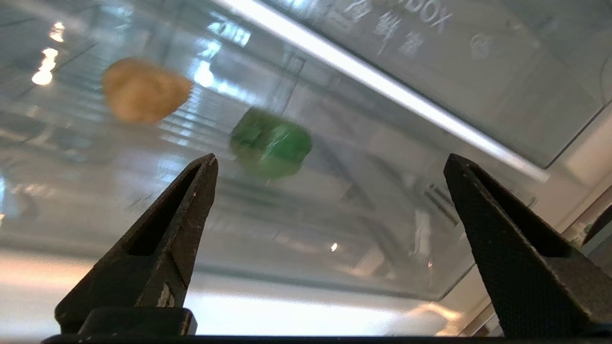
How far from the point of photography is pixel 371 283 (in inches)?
10.53

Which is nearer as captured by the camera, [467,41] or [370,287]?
[467,41]

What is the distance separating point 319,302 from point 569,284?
0.198 m

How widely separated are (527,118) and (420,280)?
166 mm

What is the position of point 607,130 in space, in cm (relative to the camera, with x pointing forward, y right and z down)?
(24.0, 24.1, -3.5)

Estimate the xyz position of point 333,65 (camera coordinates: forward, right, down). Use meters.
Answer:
(0.167, 0.016, -0.059)

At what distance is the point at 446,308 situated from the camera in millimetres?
313

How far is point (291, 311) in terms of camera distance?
0.775 feet

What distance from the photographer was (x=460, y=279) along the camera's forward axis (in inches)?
12.07

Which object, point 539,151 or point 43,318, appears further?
point 539,151

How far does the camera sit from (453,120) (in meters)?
0.207

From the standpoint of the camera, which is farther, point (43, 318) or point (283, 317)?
point (283, 317)

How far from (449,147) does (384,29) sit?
0.345ft

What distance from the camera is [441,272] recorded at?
0.977ft

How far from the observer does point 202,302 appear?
0.203m

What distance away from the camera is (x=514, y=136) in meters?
0.232

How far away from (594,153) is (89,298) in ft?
1.109
